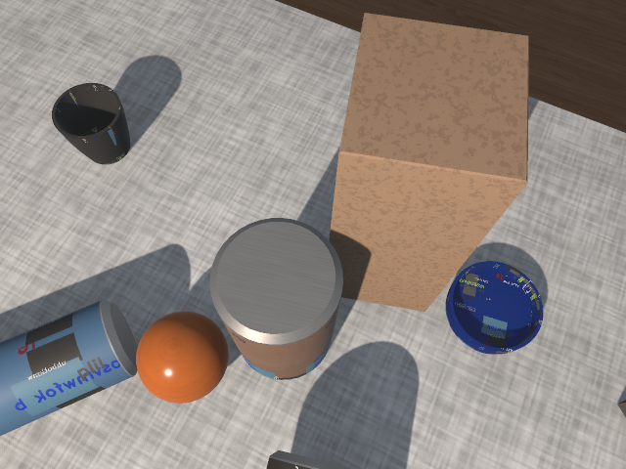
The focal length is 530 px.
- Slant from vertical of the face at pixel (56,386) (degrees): 44
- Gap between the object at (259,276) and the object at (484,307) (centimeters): 8.1
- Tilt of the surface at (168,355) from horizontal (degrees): 10
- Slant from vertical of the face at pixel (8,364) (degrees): 85
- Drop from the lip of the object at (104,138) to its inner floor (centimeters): 4.5
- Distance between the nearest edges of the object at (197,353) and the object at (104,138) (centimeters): 14.1
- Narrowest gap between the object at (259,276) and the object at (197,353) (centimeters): 0.5
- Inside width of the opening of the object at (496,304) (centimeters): 6.0
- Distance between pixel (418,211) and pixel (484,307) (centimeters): 16.5
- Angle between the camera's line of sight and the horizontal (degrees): 66
